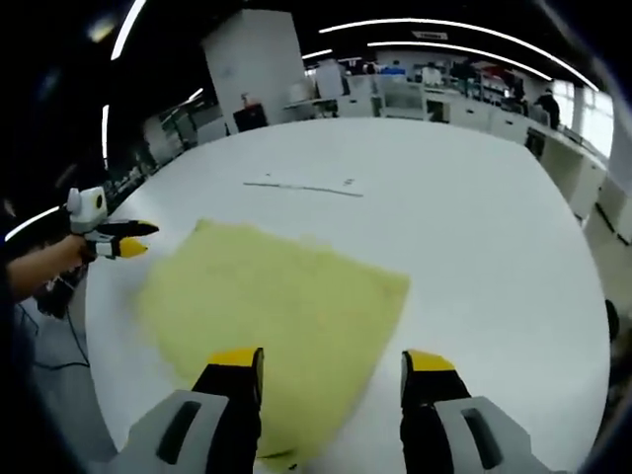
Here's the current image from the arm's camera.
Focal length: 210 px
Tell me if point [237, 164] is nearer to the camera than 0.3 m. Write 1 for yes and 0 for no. 0
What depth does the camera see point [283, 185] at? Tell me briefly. Estimated at 0.380 m.
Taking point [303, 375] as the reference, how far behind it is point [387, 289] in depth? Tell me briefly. About 0.041 m further away.
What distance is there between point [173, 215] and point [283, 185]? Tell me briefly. That's roughly 0.323 m.
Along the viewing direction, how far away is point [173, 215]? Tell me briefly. 0.431 m, roughly.
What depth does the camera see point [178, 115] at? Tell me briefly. Somewhere near 3.162 m.
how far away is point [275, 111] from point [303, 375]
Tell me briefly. I'd say 3.088 m.
